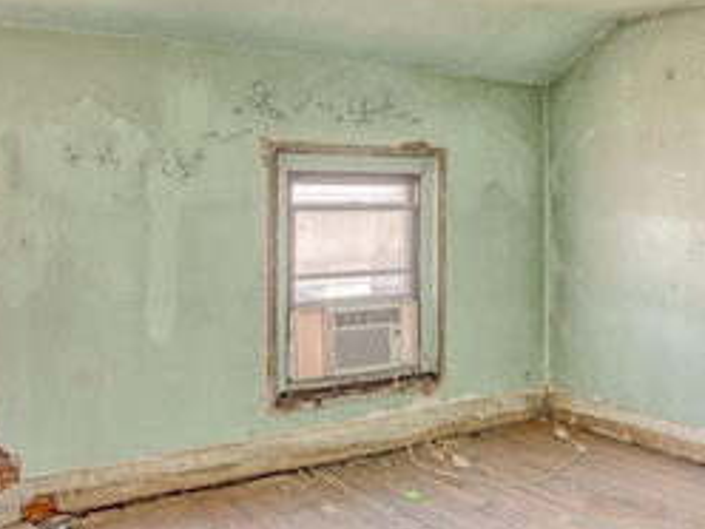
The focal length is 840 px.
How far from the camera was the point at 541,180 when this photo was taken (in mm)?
5400

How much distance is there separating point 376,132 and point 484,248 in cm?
103

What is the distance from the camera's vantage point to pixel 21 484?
3893 mm

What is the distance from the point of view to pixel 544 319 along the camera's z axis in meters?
5.45

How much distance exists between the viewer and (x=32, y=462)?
392 centimetres

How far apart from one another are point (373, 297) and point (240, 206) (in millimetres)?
995

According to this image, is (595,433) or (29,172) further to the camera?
(595,433)

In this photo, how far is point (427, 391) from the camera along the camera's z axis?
5050 millimetres

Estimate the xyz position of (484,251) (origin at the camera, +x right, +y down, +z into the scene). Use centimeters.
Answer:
(83, -9, 518)

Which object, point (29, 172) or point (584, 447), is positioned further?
point (584, 447)

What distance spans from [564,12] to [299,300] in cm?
211

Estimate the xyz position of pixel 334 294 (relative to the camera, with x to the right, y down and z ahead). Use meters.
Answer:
(-0.10, 0.16, 4.81)

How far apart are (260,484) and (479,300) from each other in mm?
1735

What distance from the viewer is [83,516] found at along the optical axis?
3.99m

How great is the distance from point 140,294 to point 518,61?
2.58 m

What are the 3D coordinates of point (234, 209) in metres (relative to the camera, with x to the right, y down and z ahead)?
(-0.60, -0.29, 4.37)

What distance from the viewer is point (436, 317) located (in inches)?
199

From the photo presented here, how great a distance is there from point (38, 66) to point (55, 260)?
88cm

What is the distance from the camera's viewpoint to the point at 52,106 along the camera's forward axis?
387 centimetres

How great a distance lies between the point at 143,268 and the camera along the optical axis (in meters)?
4.14
